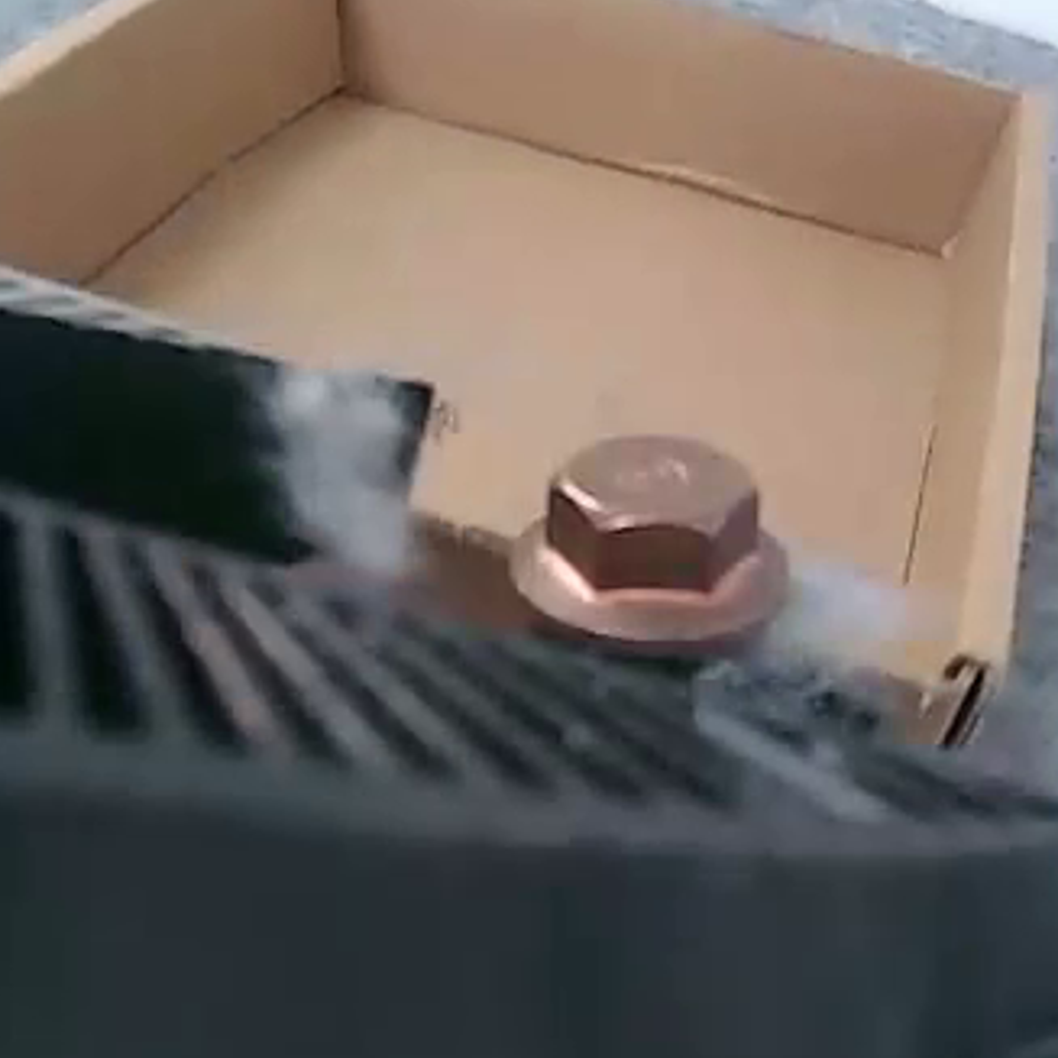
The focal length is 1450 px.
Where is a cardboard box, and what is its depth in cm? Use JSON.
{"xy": [603, 205], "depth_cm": 29.6}
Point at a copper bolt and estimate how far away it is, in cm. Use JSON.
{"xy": [651, 558], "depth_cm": 15.7}
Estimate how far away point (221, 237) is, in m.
0.265
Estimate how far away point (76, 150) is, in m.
0.234
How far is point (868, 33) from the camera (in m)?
0.395
